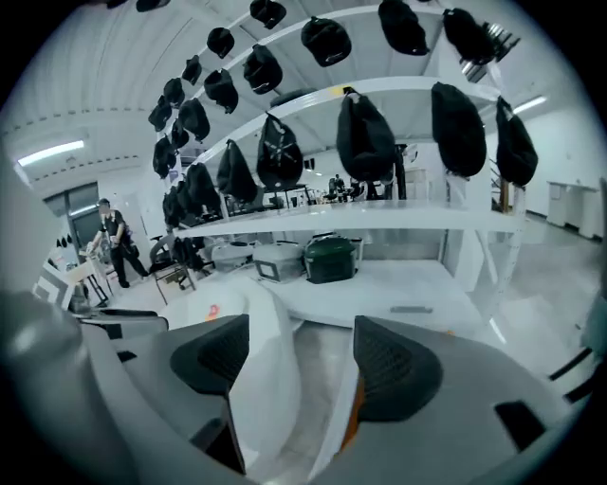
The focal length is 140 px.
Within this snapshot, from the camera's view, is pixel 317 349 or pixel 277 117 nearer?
pixel 277 117

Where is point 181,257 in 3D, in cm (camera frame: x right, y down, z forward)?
(-89.7, 8.6, 90.7)

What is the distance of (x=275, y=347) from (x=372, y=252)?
3.068 feet

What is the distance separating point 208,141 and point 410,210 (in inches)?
64.15

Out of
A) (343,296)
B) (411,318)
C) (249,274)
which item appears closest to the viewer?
(411,318)

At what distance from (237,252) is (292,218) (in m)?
0.946

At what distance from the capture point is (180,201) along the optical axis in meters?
0.655

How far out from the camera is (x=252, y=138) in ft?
1.610

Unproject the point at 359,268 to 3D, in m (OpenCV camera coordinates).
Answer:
(0.411, 0.156, 0.927)

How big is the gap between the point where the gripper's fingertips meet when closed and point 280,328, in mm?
352

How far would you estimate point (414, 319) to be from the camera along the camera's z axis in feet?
1.410

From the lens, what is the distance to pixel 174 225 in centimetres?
91.6

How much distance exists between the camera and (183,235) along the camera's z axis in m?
0.906

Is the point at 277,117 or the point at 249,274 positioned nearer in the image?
the point at 277,117

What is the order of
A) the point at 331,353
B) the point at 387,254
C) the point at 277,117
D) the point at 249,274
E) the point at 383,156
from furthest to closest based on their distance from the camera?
the point at 249,274 > the point at 387,254 > the point at 331,353 > the point at 277,117 > the point at 383,156

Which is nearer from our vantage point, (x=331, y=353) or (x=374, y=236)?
(x=331, y=353)

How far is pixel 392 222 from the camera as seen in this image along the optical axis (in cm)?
37.0

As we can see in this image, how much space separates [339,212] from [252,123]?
0.453m

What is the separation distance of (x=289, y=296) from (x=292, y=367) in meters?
0.451

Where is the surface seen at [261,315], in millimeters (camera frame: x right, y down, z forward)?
(-129, 236, 445)

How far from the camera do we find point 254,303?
0.496m

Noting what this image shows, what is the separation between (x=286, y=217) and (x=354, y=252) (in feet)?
1.585

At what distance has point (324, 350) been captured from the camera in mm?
592

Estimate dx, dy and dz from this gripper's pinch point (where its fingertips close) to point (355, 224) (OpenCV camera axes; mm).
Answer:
(176, -120, 310)

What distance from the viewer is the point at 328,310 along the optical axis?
25.03 inches

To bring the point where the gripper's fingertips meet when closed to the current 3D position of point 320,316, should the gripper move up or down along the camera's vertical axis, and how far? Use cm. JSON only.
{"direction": "down", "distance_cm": 27.4}

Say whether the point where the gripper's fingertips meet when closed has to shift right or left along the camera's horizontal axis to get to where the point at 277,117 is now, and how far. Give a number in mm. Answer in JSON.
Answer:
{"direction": "left", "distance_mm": 66}
